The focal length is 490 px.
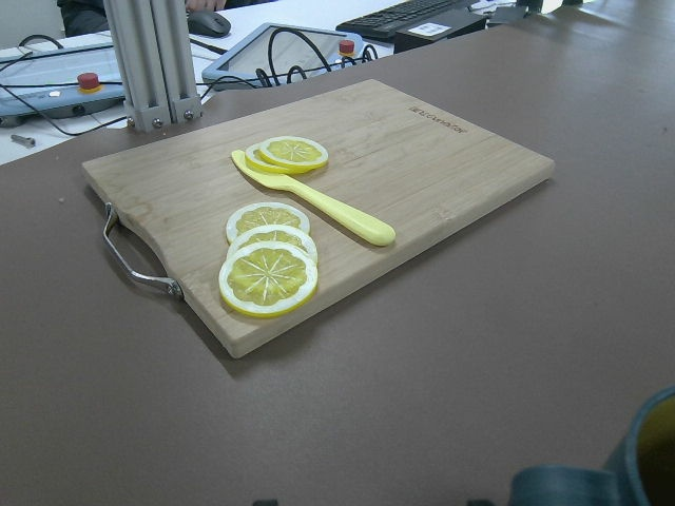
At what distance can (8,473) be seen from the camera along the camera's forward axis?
222 mm

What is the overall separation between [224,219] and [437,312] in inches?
6.29

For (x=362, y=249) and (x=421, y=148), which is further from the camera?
(x=421, y=148)

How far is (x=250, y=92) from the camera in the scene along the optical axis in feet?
1.805

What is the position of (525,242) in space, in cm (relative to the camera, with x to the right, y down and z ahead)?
(14.0, -1.0, 36.5)

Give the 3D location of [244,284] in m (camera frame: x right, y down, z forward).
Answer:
(-0.055, 0.016, 0.287)

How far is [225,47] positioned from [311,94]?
0.518 metres

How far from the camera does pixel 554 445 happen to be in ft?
0.793

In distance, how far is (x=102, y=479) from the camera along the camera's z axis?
22.2 cm

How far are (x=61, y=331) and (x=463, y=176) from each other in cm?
31.0

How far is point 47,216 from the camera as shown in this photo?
0.371 meters

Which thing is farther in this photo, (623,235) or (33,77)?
(33,77)

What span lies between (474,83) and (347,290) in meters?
0.411

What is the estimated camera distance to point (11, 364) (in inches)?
10.54

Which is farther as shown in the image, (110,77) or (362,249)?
(110,77)

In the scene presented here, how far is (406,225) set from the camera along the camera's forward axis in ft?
1.148

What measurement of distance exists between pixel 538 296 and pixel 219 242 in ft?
0.699

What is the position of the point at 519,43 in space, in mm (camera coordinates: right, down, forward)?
(272, -319, 736)

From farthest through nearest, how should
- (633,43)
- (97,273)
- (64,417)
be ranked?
(633,43) → (97,273) → (64,417)

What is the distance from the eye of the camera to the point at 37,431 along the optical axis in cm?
23.8

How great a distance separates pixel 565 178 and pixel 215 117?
0.341 metres

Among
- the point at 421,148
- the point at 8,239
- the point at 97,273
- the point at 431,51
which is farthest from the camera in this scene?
the point at 431,51

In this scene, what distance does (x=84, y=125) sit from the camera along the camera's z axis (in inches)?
27.89
